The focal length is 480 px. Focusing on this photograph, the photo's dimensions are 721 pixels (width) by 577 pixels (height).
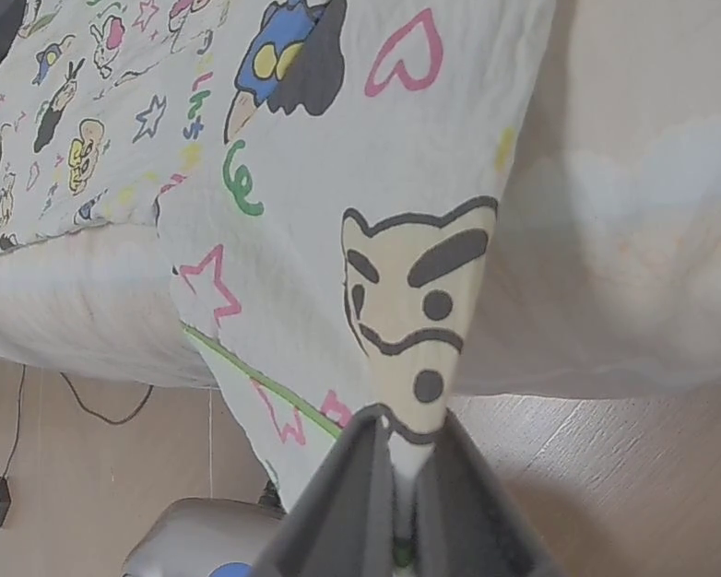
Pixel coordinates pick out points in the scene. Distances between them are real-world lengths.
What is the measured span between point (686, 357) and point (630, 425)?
41.2 centimetres

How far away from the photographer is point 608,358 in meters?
0.129

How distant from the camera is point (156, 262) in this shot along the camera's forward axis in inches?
7.36

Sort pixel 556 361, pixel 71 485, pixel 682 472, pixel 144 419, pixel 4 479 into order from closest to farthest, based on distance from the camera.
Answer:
pixel 556 361
pixel 682 472
pixel 144 419
pixel 71 485
pixel 4 479

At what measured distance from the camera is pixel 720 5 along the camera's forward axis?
0.235 ft

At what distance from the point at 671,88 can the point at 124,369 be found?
14.10 inches

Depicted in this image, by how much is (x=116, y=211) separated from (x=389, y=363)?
15.7 cm

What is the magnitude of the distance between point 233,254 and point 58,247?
18.6 centimetres

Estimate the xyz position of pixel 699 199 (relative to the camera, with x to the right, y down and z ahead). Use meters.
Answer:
(0.069, -0.015, 0.083)

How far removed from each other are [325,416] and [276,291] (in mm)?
32

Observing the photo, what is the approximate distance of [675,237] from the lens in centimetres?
8.9

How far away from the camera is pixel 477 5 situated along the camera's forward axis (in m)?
0.083

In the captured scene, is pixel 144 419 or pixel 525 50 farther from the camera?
pixel 144 419

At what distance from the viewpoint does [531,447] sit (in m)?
0.519

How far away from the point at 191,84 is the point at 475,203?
0.129 meters

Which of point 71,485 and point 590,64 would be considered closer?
point 590,64

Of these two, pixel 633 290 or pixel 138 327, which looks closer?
pixel 633 290

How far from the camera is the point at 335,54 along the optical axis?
0.339 ft

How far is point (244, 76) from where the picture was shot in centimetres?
13.3

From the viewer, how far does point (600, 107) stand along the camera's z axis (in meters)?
0.090

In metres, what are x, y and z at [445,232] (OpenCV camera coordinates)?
(0.014, -0.009, 0.078)

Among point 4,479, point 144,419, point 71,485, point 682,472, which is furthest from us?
point 4,479

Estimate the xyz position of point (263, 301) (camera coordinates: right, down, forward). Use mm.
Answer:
(-24, 4, 119)
